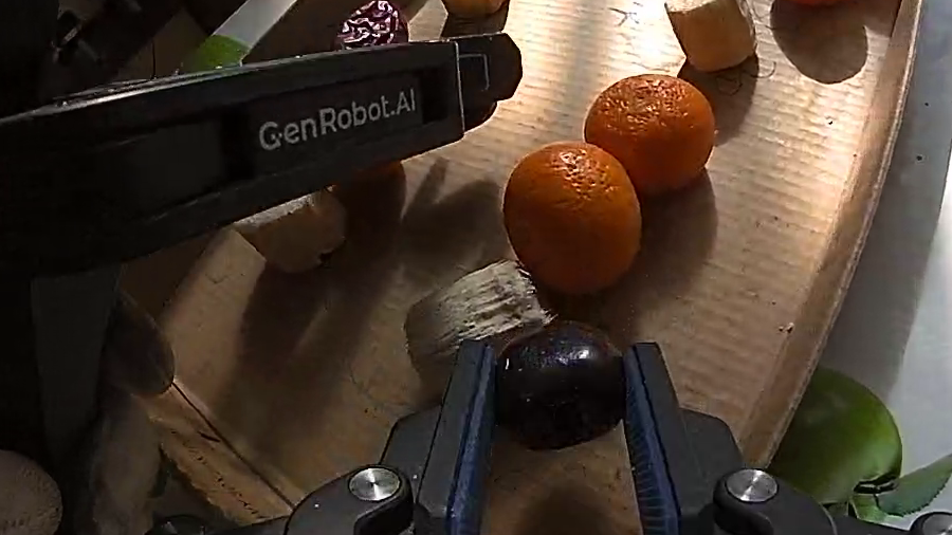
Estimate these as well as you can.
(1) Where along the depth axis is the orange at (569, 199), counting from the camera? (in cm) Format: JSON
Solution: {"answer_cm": 14.5}
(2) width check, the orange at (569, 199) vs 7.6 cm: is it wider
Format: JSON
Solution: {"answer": false}
